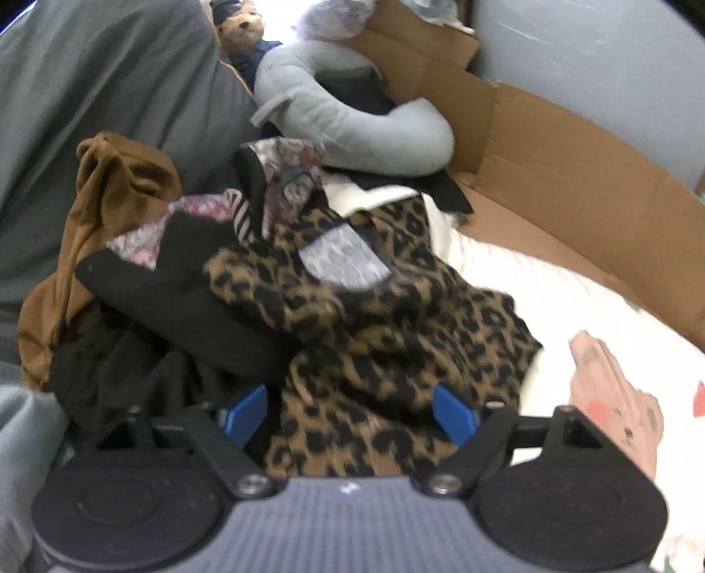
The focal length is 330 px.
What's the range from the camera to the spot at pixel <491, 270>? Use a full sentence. The distance from the camera to the spot at pixel <491, 270> is 40.5 cm.
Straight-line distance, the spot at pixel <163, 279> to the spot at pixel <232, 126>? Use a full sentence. The 3D distance between the spot at pixel <163, 279> and the spot at pixel <232, 126> comes to 25.5 cm.
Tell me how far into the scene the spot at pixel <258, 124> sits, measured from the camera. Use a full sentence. In camera coordinates, the spot at pixel <258, 124> has a depth of 33.3 cm.
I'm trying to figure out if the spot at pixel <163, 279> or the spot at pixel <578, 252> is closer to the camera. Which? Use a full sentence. Looking at the spot at pixel <163, 279> and the spot at pixel <578, 252>, what sits nearer the lens is the spot at pixel <163, 279>.
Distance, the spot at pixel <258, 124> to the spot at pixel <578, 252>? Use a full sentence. The spot at pixel <258, 124> and the spot at pixel <578, 252> are 51.4 cm apart.
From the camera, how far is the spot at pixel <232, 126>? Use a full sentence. The distance between the lens and the spot at pixel <232, 126> is 34.1 cm.
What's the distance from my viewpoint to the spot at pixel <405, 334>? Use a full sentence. The distance from the camera to the spot at pixel <405, 334> is 20.2 cm.
